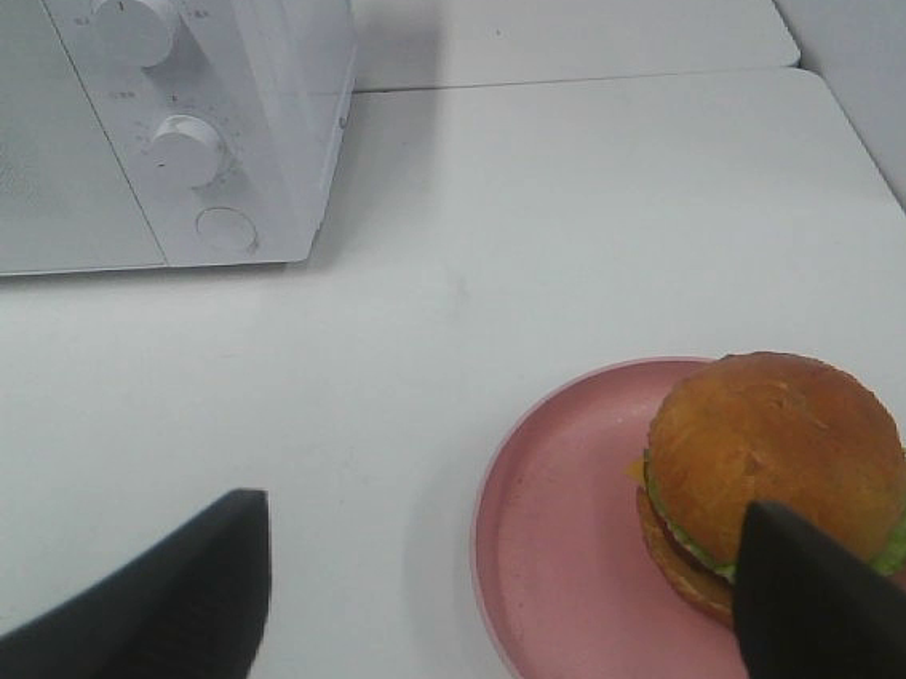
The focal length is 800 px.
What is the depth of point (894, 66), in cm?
56.4
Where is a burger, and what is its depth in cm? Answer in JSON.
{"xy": [775, 459], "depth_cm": 30.2}
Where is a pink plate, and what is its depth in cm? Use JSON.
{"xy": [560, 566], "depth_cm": 37.7}
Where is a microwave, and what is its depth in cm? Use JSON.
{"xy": [178, 119], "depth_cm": 44.6}
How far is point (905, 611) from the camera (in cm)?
9.0
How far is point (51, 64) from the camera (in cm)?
42.5
